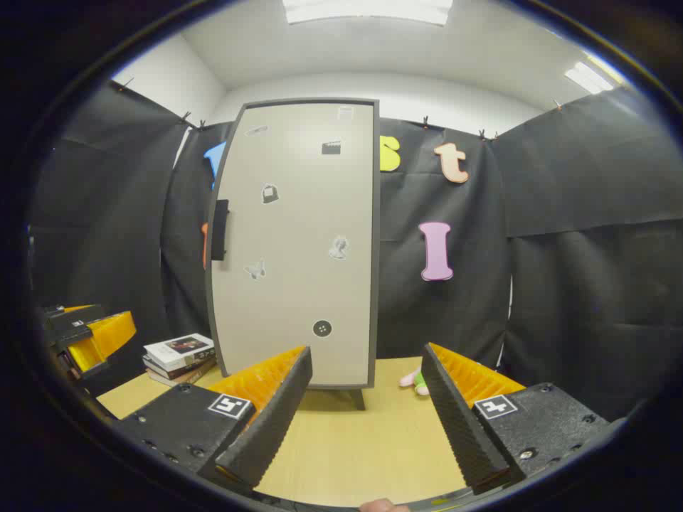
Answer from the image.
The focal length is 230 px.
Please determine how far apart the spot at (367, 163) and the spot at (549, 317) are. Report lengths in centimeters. 122.4cm
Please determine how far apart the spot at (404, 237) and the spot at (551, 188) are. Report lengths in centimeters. 91.3cm
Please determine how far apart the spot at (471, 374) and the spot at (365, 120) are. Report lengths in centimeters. 61.1cm
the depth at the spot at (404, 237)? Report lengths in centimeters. 117.7cm
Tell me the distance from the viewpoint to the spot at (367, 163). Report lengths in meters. 0.481m
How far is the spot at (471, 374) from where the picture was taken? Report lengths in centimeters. 9.4cm
